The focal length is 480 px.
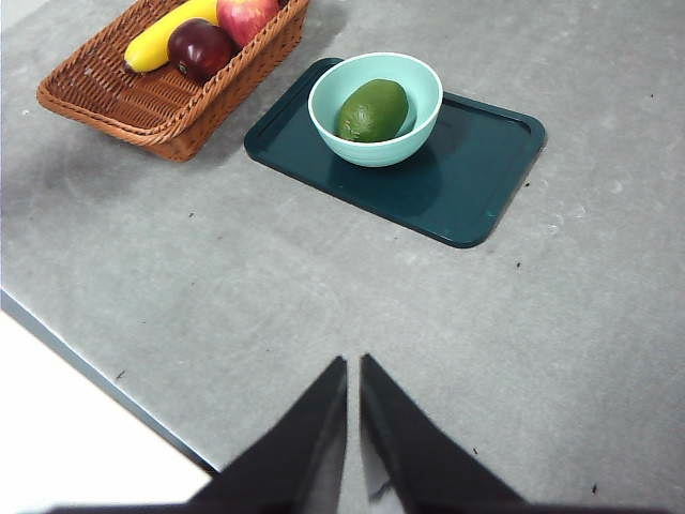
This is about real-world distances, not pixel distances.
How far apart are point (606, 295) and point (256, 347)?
273 mm

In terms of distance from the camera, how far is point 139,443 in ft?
1.158

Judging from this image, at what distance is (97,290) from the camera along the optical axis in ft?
1.402

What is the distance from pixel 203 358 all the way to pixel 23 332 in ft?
0.559

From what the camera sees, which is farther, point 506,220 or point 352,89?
point 352,89

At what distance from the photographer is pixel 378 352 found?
0.367 meters

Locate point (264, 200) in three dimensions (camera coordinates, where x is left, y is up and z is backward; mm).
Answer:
(82, 52, -460)

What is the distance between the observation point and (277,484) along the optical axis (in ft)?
0.229

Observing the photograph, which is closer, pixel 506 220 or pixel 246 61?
pixel 506 220

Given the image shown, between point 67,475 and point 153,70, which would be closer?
point 67,475

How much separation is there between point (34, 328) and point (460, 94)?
1.504 ft

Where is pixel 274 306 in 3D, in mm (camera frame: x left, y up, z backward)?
(63, -42, -398)

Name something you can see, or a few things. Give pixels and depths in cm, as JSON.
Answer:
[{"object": "banana", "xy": [169, 32], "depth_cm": 54.1}, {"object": "teal bowl", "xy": [417, 133], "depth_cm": 40.3}, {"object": "dull green avocado", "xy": [374, 110], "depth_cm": 42.2}]

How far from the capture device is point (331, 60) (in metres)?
0.551

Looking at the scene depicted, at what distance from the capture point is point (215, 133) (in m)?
0.518

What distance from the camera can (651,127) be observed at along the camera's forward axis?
0.450 metres

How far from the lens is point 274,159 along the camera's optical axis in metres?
0.483

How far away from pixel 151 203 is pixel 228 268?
0.119m
